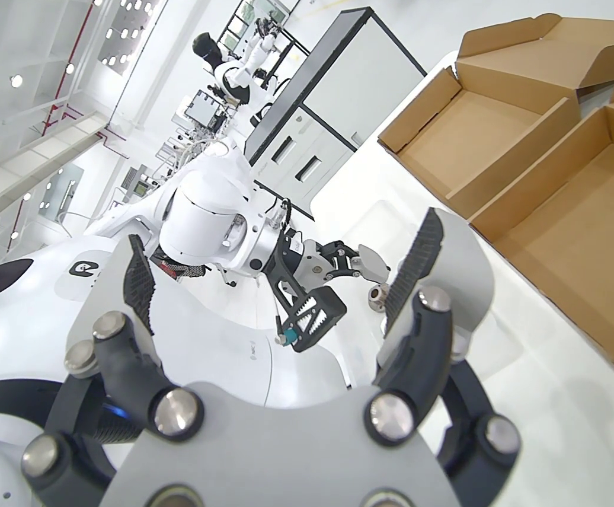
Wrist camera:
farther of point 422,318 and point 86,22	point 86,22
camera-to-point 367,120 distance (cm)	105.4
camera proximity point 172,340 vs point 90,105	point 172,340
more distant of point 140,88 / point 448,159	point 140,88
